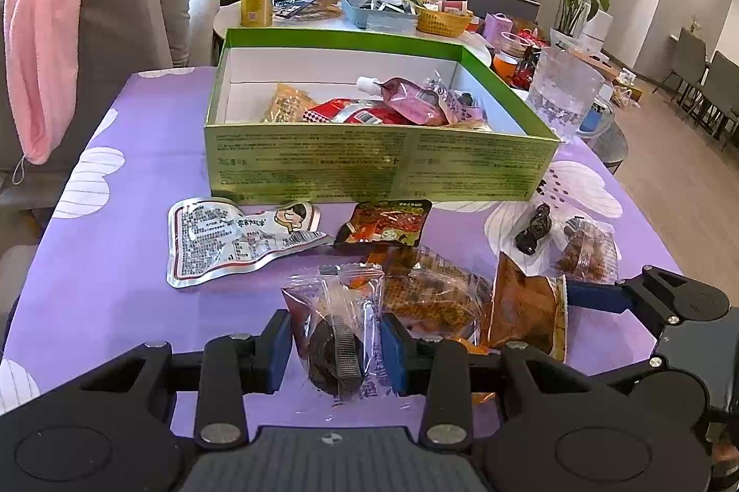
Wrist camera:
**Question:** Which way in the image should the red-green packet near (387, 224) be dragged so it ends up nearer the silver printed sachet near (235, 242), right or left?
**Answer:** Left

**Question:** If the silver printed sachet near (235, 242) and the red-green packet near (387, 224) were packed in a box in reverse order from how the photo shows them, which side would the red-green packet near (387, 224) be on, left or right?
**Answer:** Left

